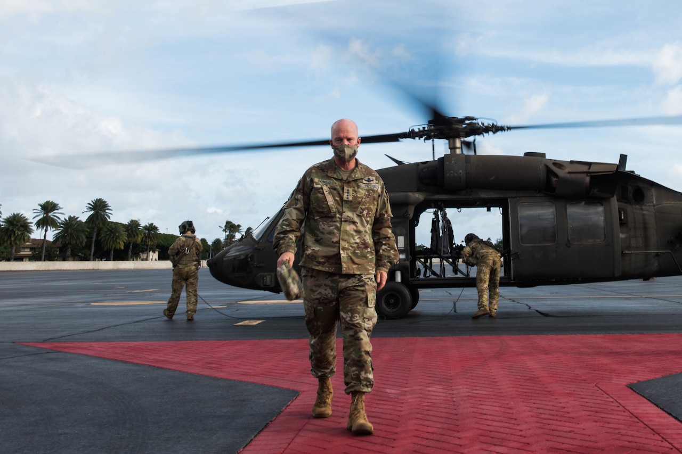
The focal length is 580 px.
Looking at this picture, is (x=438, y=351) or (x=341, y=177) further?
(x=438, y=351)

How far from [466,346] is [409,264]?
405 cm

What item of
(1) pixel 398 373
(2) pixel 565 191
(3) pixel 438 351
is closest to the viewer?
(1) pixel 398 373

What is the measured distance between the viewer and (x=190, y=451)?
330 centimetres

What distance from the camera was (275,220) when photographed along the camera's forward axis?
1166 cm

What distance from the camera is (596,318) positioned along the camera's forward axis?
1019cm

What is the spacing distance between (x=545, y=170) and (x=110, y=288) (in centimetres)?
2084

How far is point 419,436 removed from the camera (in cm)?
346

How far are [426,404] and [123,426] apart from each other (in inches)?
83.1

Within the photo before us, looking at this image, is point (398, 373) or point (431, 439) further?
point (398, 373)

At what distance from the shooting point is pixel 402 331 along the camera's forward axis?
897cm

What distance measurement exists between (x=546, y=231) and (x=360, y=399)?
324 inches

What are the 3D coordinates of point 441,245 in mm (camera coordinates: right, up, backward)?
(2049, -379, -11727)

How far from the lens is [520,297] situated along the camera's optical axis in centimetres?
1658

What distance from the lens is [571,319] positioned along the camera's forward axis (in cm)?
1009

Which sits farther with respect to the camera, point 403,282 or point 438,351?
point 403,282

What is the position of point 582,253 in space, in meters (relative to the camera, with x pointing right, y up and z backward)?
(4.52, -0.50, -10.84)

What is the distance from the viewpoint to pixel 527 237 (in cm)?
1092

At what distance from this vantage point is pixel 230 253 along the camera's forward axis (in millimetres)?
11688

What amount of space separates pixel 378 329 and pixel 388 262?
5.31 meters

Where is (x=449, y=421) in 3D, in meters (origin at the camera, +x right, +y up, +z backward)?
(0.71, -1.27, -3.79)

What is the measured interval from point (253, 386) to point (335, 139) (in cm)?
233

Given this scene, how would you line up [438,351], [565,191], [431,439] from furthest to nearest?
[565,191] > [438,351] > [431,439]
